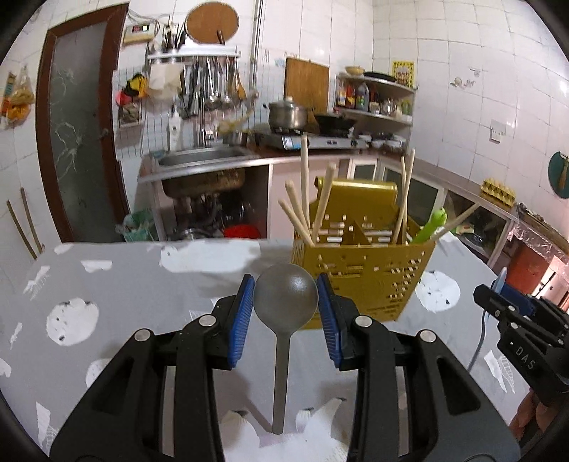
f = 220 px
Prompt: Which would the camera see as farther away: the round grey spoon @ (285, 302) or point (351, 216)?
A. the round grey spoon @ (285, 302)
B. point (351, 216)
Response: B.

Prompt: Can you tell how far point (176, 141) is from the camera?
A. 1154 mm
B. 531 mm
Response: A.

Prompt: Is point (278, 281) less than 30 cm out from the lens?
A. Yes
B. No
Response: A.

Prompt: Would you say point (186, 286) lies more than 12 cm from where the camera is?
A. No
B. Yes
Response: B.

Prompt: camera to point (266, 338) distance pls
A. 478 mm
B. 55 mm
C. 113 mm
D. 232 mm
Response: D.

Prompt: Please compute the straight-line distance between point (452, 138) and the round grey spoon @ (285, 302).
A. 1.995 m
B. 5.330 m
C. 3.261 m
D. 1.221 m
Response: A.

